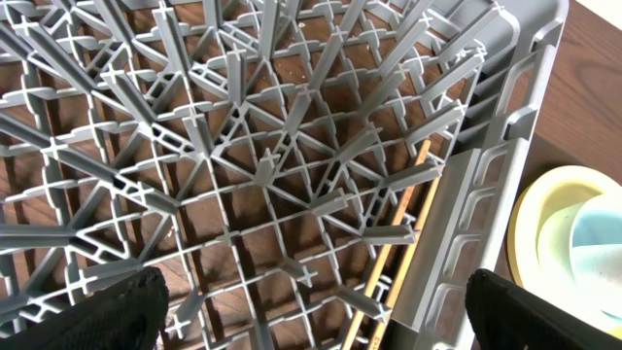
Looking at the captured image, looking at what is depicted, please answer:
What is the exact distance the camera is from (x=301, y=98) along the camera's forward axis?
22.4cm

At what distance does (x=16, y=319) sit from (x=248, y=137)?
0.678ft

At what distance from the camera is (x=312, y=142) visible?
0.29 metres

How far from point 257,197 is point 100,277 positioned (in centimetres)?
12.6

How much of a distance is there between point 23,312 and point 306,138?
243 millimetres

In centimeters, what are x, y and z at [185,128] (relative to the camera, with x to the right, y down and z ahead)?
(-10.9, -4.0, 26.8)

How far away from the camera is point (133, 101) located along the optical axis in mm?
216

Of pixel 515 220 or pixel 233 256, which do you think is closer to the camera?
pixel 233 256

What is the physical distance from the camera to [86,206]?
23.6cm

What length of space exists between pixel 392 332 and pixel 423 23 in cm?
26.0

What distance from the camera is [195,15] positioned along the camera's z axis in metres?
0.30

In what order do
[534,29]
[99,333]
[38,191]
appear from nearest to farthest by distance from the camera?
[99,333], [38,191], [534,29]

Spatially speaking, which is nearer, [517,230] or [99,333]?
[99,333]

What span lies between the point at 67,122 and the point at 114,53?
0.07 meters

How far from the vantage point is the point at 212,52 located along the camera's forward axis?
11.41 inches

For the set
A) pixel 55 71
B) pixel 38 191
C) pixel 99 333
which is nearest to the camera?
pixel 99 333

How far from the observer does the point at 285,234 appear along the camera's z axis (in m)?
0.27

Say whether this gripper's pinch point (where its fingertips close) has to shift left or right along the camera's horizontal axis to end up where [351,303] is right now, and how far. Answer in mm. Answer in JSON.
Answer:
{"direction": "right", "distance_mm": 29}

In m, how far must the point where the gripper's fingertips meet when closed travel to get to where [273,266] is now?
0.18

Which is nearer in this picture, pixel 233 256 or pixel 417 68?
pixel 233 256

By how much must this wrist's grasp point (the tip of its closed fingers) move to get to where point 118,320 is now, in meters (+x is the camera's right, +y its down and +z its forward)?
(-0.047, 0.002, -0.019)

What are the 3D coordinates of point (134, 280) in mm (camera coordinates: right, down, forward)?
(-48, 28, 85)

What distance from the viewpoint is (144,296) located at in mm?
87

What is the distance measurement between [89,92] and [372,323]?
304 mm

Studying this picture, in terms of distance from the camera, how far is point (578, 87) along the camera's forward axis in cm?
39.5

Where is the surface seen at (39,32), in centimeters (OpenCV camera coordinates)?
(-16.5, -8.6, 18.8)

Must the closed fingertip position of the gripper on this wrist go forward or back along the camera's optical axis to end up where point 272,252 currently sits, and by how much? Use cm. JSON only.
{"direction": "forward", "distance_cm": 17.4}
